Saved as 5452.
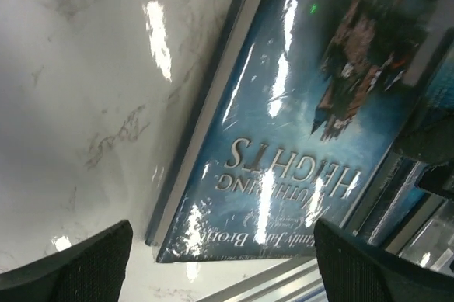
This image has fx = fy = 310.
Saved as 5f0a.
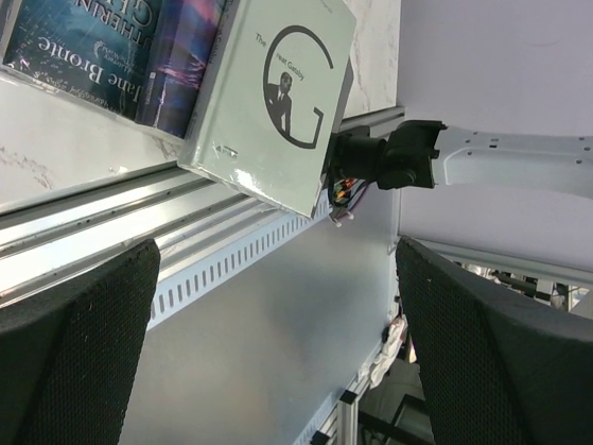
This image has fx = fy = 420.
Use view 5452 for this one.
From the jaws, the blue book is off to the right as seen in the photo.
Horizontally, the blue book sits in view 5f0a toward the left.
